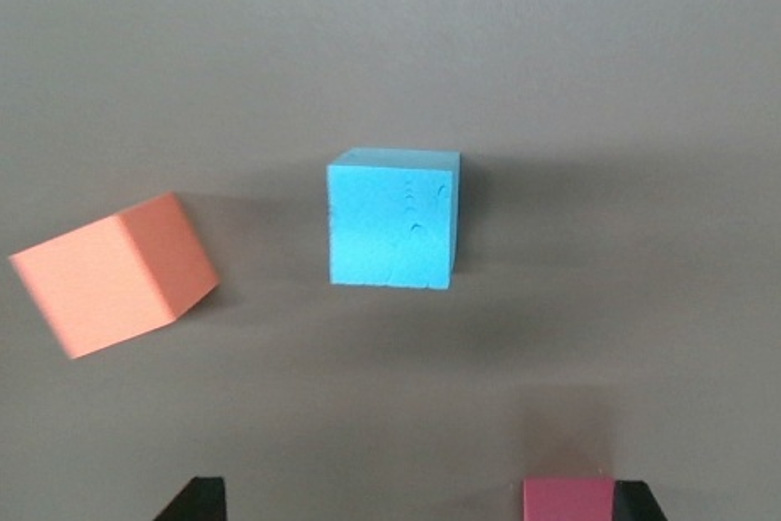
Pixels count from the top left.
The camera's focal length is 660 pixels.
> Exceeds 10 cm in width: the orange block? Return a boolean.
False
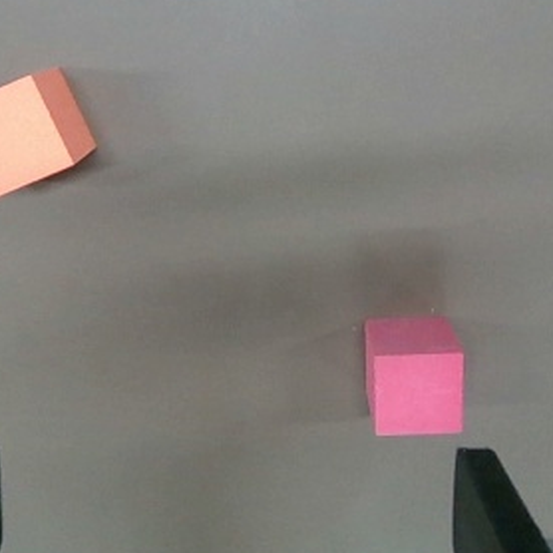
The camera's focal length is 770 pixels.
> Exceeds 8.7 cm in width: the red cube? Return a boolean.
False
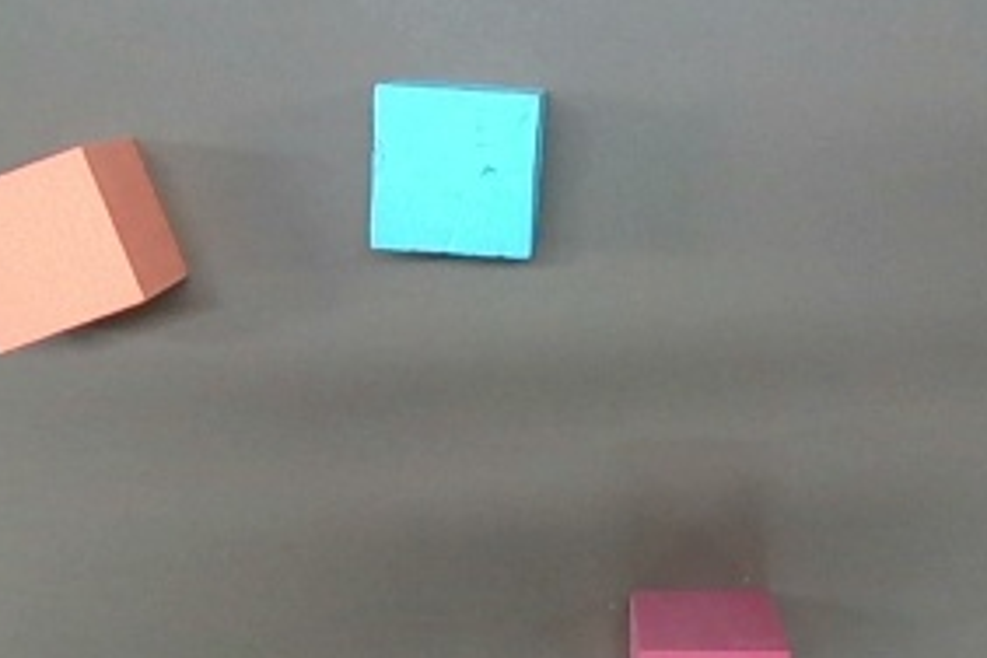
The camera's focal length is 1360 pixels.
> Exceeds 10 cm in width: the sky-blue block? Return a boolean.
False
